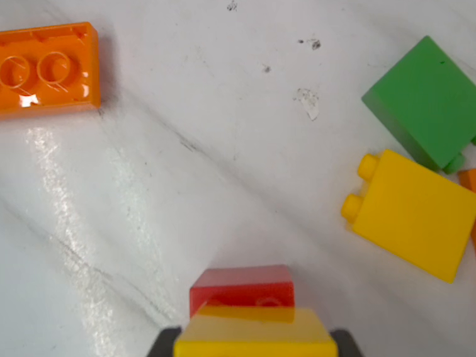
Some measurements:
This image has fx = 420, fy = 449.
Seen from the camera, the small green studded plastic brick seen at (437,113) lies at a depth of 16 centimetres.
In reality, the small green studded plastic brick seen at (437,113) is 4 centimetres wide.
